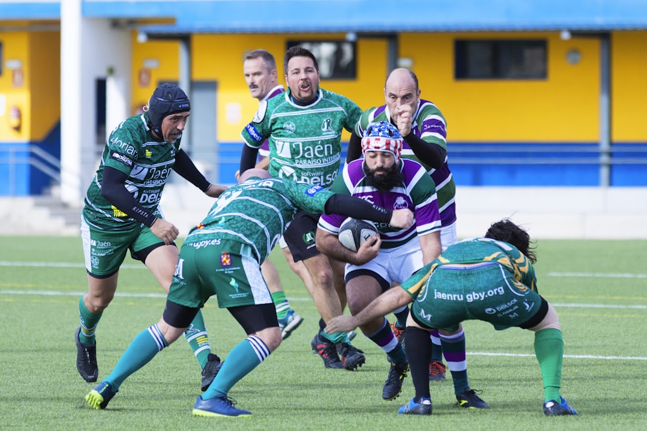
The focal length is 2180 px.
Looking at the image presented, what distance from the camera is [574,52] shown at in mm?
47219

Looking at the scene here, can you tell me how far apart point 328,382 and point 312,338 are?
11.6ft

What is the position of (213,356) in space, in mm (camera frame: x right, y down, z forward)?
(-694, 889, 13727)

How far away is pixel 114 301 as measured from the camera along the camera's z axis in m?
23.5

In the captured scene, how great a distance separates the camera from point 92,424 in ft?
38.2

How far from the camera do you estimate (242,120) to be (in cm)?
5044

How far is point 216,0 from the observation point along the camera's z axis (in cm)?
4731

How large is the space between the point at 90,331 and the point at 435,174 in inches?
101

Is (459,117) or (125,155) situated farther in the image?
(459,117)

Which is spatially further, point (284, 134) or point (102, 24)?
point (102, 24)

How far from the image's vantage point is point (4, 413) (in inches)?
484

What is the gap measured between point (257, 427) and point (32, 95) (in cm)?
4160

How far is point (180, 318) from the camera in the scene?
1208 cm

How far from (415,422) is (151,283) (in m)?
15.7

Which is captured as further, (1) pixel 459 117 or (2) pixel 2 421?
(1) pixel 459 117

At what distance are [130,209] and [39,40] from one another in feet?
133

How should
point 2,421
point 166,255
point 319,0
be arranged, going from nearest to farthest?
point 2,421 → point 166,255 → point 319,0

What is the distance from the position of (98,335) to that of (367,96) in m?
30.7

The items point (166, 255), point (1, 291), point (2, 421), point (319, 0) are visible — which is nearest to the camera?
point (2, 421)

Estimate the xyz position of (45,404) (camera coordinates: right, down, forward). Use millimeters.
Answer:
(-1632, 1107, 12820)

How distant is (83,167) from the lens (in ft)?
160

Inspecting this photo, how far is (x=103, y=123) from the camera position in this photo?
54187 millimetres

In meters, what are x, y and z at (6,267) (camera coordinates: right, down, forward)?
(-4.42, 0.73, 30.45)
